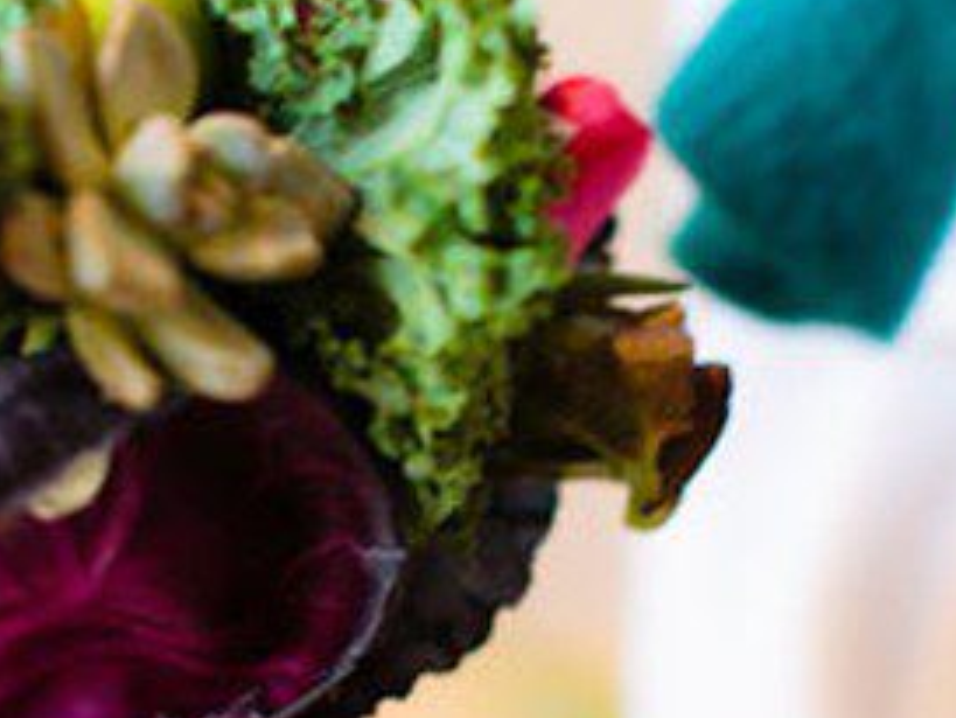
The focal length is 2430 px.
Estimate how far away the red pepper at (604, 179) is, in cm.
50.3
